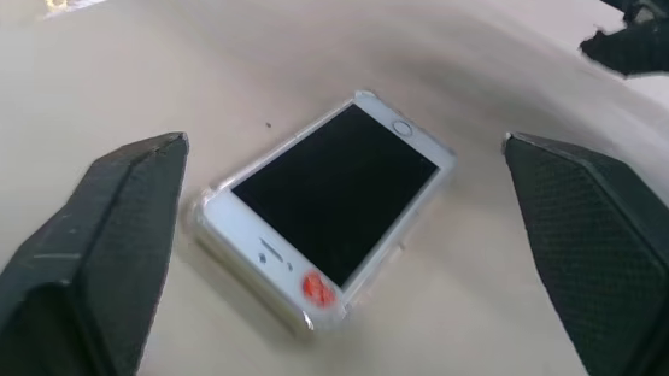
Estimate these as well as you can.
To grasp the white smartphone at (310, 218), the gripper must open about 57 millimetres.
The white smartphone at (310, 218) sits 161 millimetres from the camera.
